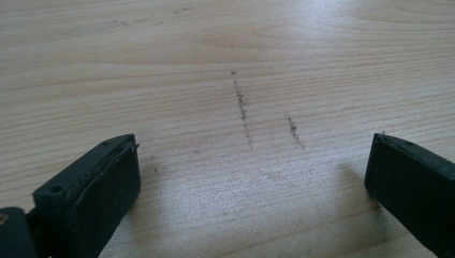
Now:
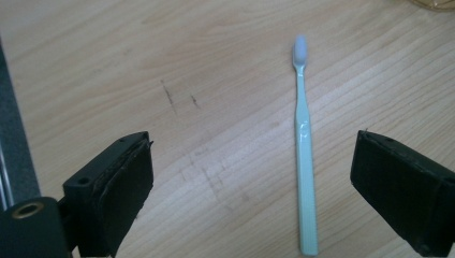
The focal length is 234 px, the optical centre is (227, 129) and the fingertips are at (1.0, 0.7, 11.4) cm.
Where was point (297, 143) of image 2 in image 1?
out of view
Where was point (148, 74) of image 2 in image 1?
[210, 54]
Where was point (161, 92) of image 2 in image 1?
[227, 92]
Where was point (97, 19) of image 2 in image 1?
out of view
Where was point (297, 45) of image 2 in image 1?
out of view
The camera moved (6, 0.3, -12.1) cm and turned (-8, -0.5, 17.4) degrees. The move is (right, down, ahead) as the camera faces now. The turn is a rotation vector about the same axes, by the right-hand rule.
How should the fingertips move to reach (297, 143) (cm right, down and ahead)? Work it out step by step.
In image 1: out of view, so can't triangulate
Depth by eye ≈ 19.9 cm
Right of the camera = (x - centre x) * depth / focal length = (297 - 227) * 19.9 / 234 = 6.0 cm
Down from the camera = (y - centre y) * depth / focal length = (143 - 129) * 19.9 / 234 = 1.2 cm
From the fingertips = (right, down, depth) - fingertips = (6.0, 1.2, 19.9) - (1.0, 0.7, 11.4) = (5.0, 0.5, 8.5) cm
Between the fingers? no
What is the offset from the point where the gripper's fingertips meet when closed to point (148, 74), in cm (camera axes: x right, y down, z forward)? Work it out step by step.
In image 1: (210, 54)
Lens distortion: small
Without the rotation = (210, 54) rotated by (8, 0.5, -17.4) degrees = (183, 26)
Disparity in y = 26 - 74 = -48 px
Pixels from centre = 26 - 129 = -103 px
Depth = (focal length * move down - pixels from centre * move ahead) / disparity = (234 * 0.3 - (-103) * (-12.1)) / (-48) = (70.2 - 1246.3) / (-48) = -1176.1 / (-48) = 24.5 cm
Right of the camera = (x - centre x) * depth / focal length = (148 - 227) * 24.5 / 234 = -8.3 cm
Down from the camera = (y - centre y) * depth / focal length = (74 - 129) * 24.5 / 234 = -5.8 cm
From the fingertips = (right, down, depth) - fingertips = (-8.3, -5.8, 24.5) - (1.0, 0.7, 11.4) = (-9.3, -6.5, 13.1) cm
Between the fingers? no
